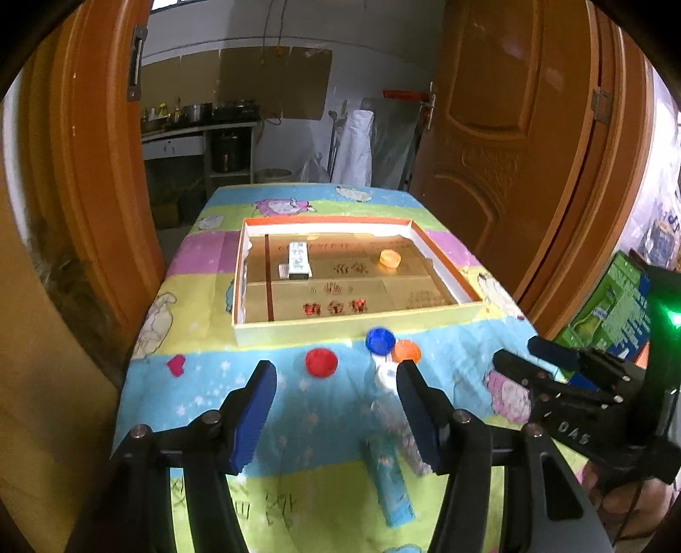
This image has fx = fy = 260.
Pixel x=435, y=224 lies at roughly five hundred fifty-eight millimetres from the camera.
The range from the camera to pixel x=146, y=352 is two hundred fifteen millimetres.
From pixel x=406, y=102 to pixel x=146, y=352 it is one thousand seven hundred eleven millimetres.
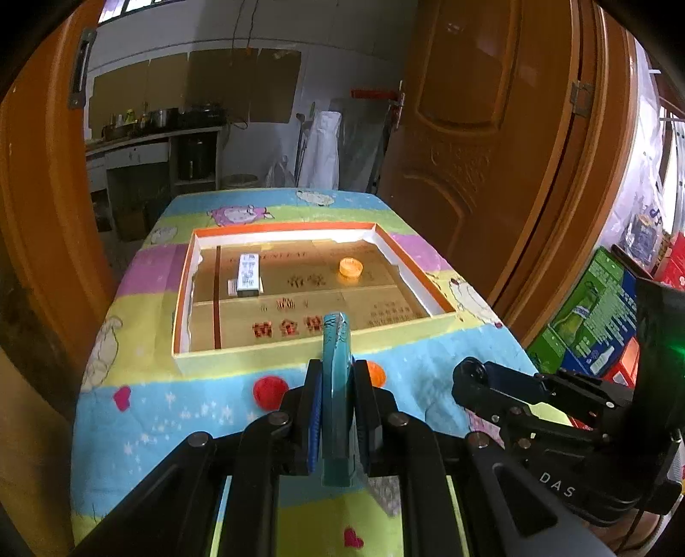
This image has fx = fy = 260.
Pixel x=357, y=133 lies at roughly one thousand five hundred seventy-two millimetres from the camera.
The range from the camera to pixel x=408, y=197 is nine hundred ninety-six millimetres.
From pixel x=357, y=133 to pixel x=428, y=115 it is nine hundred fifty-two millimetres.
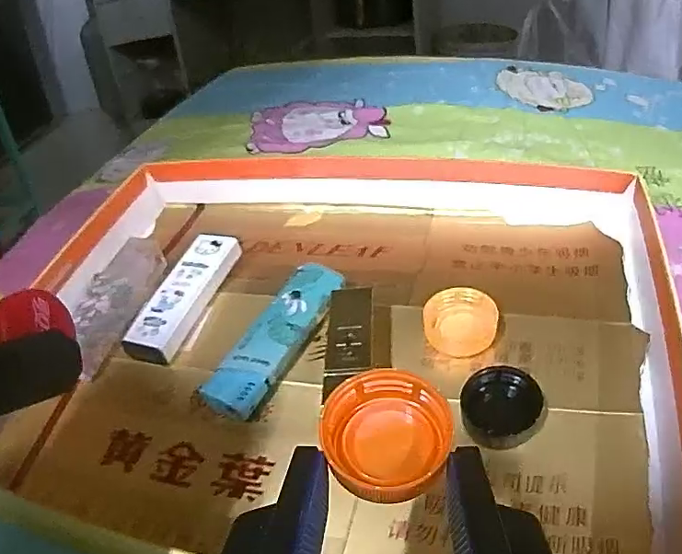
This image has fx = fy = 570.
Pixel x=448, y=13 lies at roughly one thousand nine hundred thirty-four millimetres from the camera.
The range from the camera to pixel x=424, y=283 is two hundred sixty-seven millimetres.
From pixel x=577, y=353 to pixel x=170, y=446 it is one hundred seventy millimetres.
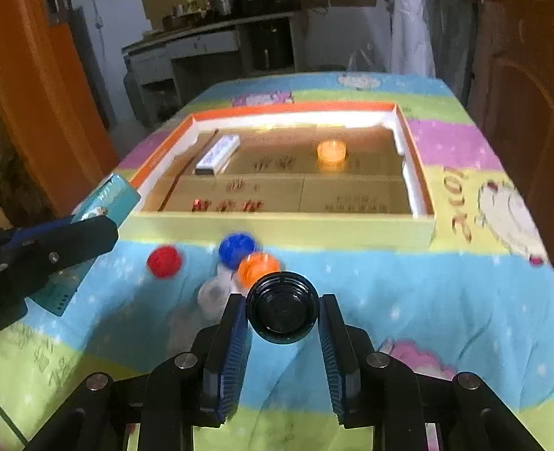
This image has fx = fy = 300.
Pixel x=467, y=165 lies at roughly two hundred ninety-three millimetres from the camera.
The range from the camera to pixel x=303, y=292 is one hundred nineteen millimetres.
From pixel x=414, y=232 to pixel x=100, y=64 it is three thousand one hundred eighty-nine millimetres.
